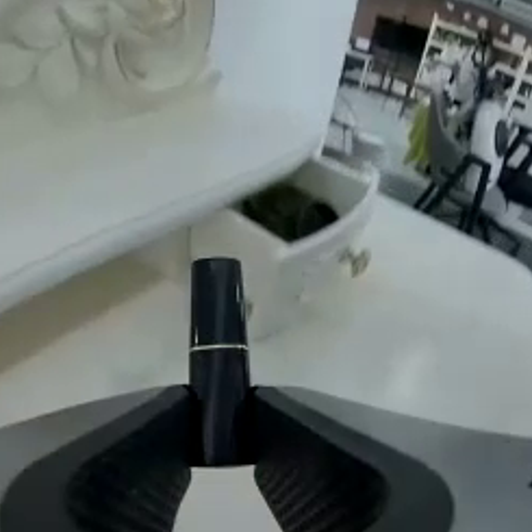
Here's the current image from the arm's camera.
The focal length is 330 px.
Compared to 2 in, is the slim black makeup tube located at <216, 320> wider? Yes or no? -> no
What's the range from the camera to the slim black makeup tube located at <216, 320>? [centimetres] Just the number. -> 11.2
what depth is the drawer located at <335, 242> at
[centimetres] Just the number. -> 20.8
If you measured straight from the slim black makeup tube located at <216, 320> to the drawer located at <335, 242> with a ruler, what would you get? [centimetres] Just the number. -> 12.3
